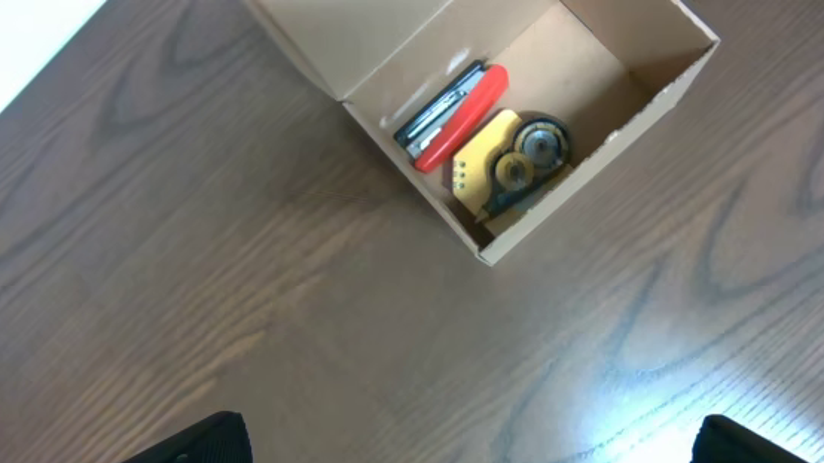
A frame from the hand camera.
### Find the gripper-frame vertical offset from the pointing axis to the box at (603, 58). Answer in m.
0.05 metres up

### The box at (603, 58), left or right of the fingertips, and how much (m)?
0.11 metres right

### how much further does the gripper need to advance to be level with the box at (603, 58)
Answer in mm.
350 millimetres

